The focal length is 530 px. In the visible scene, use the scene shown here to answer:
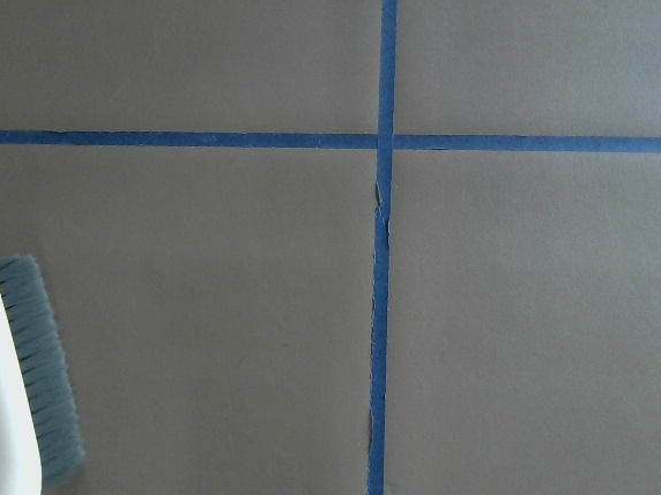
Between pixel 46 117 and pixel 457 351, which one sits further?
pixel 46 117

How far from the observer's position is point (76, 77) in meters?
0.37

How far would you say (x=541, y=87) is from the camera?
0.35 meters

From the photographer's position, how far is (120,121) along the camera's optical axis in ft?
1.21

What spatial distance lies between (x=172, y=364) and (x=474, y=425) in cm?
20.2

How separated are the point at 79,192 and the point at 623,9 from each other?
384mm

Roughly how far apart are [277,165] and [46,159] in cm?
16.3

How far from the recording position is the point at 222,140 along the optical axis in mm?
362

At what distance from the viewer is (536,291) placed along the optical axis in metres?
0.34

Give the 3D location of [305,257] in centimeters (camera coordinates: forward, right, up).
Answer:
(35.6, -1.7, -0.7)

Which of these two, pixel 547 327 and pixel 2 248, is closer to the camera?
pixel 547 327

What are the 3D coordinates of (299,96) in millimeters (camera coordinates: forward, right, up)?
(358, -21, 102)

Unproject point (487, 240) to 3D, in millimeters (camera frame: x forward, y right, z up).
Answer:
(347, 102, 5)

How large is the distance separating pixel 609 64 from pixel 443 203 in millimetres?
140

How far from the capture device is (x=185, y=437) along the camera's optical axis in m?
0.36

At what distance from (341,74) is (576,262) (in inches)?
7.74

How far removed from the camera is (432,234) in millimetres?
350

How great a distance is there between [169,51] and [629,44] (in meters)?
0.31

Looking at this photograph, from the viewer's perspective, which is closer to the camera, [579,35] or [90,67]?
[579,35]

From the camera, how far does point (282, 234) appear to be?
35.8cm

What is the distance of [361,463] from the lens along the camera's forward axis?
1.150 ft
